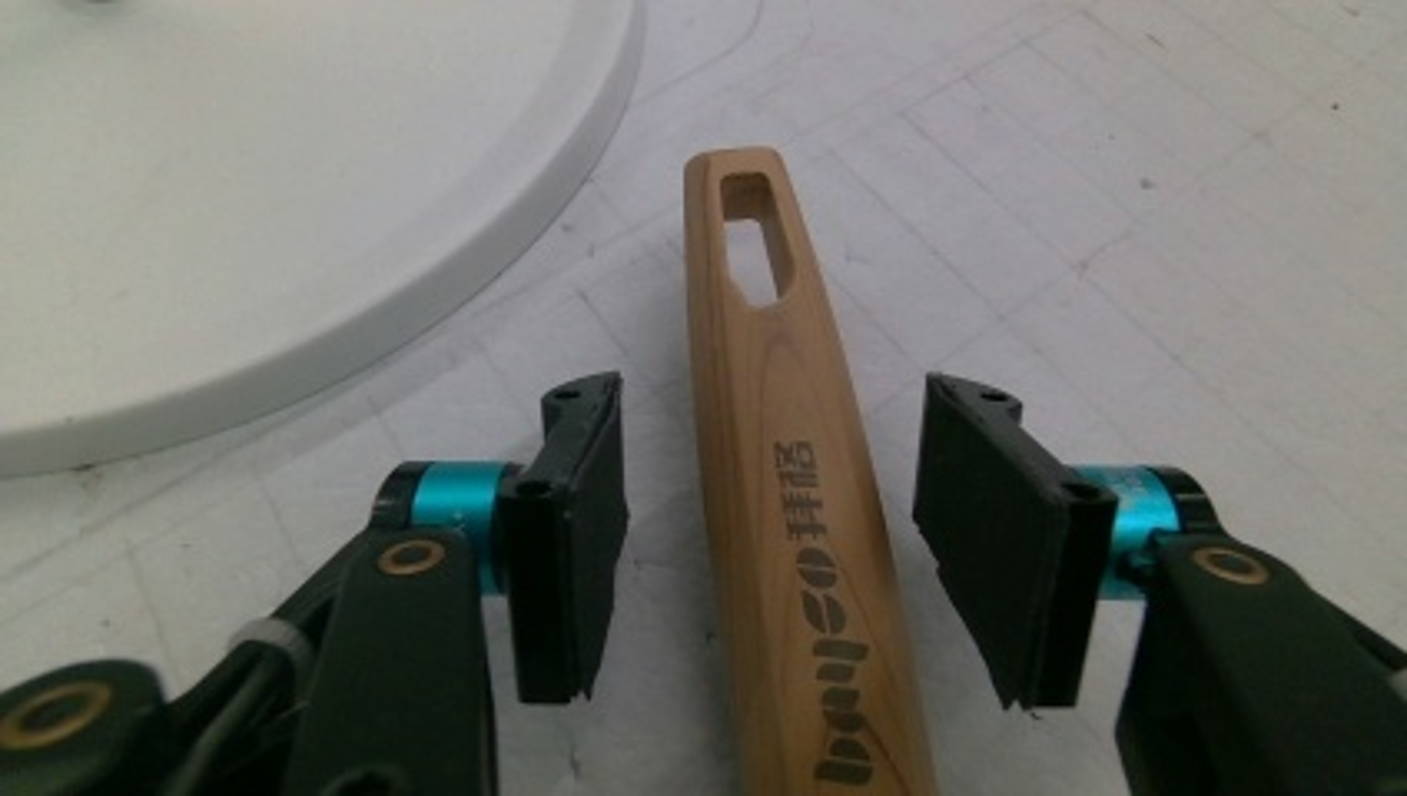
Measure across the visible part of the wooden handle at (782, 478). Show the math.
Real span ≈ 2.3 cm
Opposite edges: (700, 490), (871, 465)
Span in the image = √((871 − 700)² + (490 − 465)²) = 173 px
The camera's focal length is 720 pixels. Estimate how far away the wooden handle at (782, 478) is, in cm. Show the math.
Distance = focal length × real span / span in the image = 720 × 2.3 / 173 = 9.6 cm
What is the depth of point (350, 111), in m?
0.134
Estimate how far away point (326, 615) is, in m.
0.068
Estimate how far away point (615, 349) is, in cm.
12.5
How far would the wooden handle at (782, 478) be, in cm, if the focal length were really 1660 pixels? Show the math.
Distance = focal length × real span / span in the image = 1660 × 2.3 / 173 = 22.1 cm
